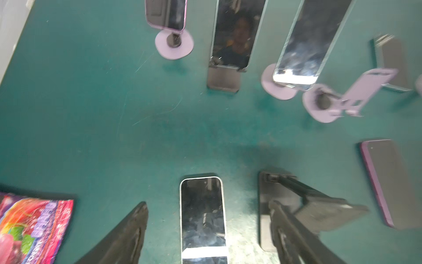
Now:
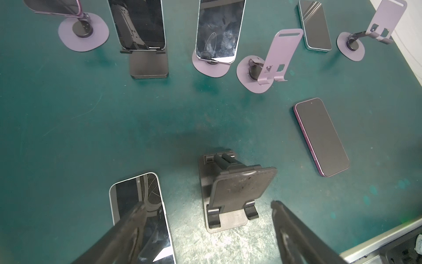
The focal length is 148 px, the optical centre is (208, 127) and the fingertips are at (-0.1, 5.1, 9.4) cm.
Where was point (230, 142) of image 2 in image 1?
[291, 165]
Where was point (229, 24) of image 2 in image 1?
[314, 55]
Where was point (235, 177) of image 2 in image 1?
[326, 205]
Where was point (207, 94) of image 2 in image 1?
[272, 114]
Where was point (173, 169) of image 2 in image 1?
[234, 178]
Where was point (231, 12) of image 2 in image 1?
[319, 44]
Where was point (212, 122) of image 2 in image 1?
[274, 142]
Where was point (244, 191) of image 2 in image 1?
[324, 221]
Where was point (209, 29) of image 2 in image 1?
[293, 57]
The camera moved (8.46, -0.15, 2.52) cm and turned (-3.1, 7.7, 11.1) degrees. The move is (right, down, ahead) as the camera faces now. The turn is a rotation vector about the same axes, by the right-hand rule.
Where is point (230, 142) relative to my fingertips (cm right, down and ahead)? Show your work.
Match in image 1: (291, 165)
Lens distortion: small
With the camera's turn undone = (291, 165) rotated by (3.1, -7.7, -11.1) degrees = (270, 141)
Parallax in x = 270 - 230 = 40 px
Pixels from centre = 270 - 208 = 62 px
Depth = (focal length * move right - pixels from centre * move ahead) / parallax = (148 * 8.46 - 62 * 2.52) / 40 = (1252.08 - 156.24) / 40 = 1095.84 / 40 = 27.4 cm
Right of the camera: about 4.1 cm
Down from the camera: about 2.6 cm
Offset = (right, down, depth) - fingertips = (4.1, 2.6, 27.4) - (-0.1, 5.1, 9.4) = (4.2, -2.5, 18.0) cm
If I closed now, would that point be between the fingertips? no
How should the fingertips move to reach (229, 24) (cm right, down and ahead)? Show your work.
Match in image 1: (314, 55)
Lens distortion: small
With the camera's turn undone = (314, 55) rotated by (3.1, -7.7, -11.1) degrees = (274, 34)
Parallax in x = 274 - 229 = 45 px
Pixels from centre = 274 - 208 = 66 px
Depth = (focal length * move right - pixels from centre * move ahead) / parallax = (148 * 8.46 - 66 * 2.52) / 45 = (1252.08 - 166.32) / 45 = 1085.76 / 45 = 24.1 cm
Right of the camera: about 3.5 cm
Down from the camera: about -15.5 cm
Offset = (right, down, depth) - fingertips = (3.5, -15.5, 24.1) - (-0.1, 5.1, 9.4) = (3.6, -20.6, 14.7) cm
If I closed now, would that point be between the fingertips? no
